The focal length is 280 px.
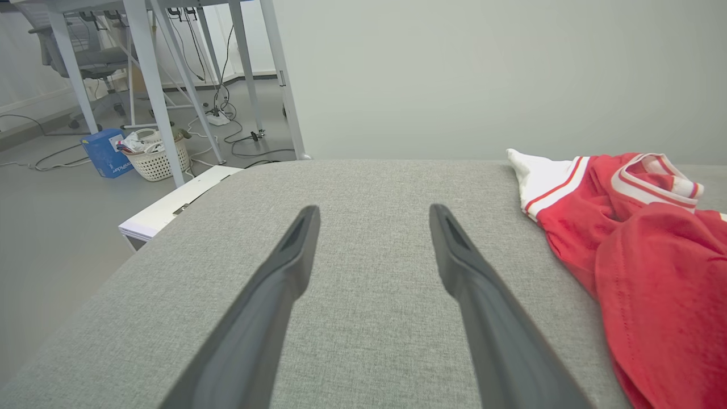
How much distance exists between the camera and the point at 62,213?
3.609ft

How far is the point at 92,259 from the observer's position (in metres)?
0.843

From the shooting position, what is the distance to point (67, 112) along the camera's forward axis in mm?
2202

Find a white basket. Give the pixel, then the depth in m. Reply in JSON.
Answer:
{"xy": [159, 161], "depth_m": 1.180}

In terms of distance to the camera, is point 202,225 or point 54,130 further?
point 54,130

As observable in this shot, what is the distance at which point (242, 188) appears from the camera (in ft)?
1.303

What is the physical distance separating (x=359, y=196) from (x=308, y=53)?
0.410 m

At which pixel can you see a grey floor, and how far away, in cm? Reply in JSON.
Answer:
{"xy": [51, 216], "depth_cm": 108.8}

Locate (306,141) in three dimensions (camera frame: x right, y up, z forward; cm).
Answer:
(-14.4, 13.9, 71.9)

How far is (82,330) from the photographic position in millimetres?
226

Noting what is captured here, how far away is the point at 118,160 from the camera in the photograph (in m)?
1.294

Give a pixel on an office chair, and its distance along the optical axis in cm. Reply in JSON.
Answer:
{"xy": [97, 57], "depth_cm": 178.2}

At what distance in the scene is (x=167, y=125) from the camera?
93.3cm

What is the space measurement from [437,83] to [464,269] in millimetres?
561

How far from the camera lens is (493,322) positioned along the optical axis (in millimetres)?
62

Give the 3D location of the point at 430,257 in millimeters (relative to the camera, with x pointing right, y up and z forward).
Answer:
(60, -55, 244)

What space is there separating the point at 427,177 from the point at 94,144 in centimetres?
155.7

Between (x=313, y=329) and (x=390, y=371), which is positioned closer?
(x=390, y=371)

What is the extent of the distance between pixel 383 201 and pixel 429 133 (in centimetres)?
36.2

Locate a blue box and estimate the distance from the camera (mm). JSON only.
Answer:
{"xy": [105, 153], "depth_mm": 1247}
